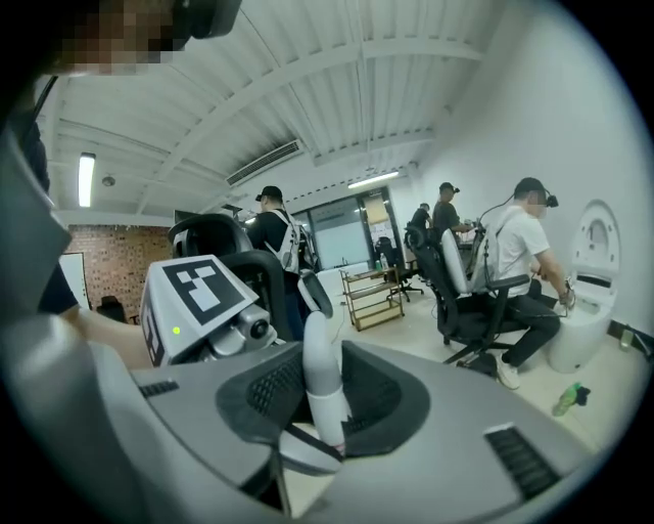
distance from camera to the white handle at x=320, y=375: 0.3 feet
the point at x=425, y=238 camera distance: 2.8 feet
est. distance the white handle at x=320, y=375 to the point at x=340, y=153: 10.7 feet
